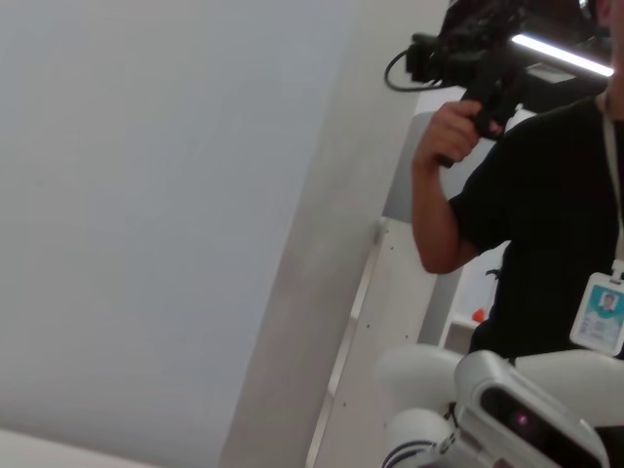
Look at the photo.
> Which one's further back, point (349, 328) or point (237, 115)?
point (349, 328)
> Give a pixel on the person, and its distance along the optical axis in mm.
(546, 224), 825 millimetres
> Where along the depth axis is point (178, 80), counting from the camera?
651 millimetres
